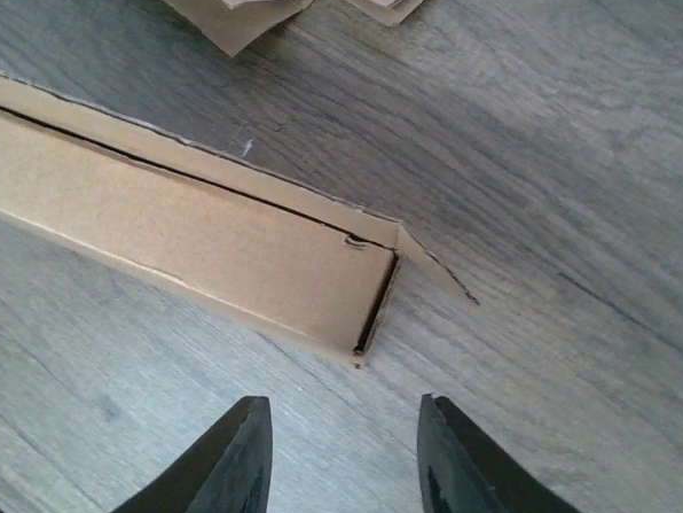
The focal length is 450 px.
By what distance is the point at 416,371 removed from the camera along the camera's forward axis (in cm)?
24.1

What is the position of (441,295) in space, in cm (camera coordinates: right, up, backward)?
(5.5, -2.1, -24.4)

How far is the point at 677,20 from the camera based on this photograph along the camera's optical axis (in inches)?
9.64

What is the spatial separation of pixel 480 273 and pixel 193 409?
0.586ft

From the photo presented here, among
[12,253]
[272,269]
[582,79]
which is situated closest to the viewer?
[272,269]

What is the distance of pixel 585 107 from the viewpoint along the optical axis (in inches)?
9.67

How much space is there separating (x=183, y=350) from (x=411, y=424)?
13.5 cm

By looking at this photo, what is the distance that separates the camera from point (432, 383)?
239 millimetres

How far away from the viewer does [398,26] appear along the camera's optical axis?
0.864ft

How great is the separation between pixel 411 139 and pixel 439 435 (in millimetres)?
200

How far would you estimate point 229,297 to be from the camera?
0.125 metres

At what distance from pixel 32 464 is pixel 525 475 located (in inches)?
11.96

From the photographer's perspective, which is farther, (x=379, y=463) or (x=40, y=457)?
(x=40, y=457)

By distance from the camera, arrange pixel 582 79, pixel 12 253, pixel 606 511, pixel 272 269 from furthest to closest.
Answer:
pixel 12 253 > pixel 582 79 > pixel 606 511 > pixel 272 269

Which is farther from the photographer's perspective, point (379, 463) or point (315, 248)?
point (379, 463)

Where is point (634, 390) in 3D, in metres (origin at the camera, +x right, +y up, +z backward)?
(0.150, -0.069, -0.227)

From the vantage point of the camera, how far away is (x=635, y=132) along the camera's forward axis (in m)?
0.241

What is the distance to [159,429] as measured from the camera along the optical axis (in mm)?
254

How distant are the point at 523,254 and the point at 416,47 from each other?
0.133m

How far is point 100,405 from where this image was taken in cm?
26.0

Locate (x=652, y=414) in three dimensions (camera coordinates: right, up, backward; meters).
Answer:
(0.158, -0.080, -0.225)

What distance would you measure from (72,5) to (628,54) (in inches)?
13.47

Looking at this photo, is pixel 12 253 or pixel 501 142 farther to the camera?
pixel 12 253
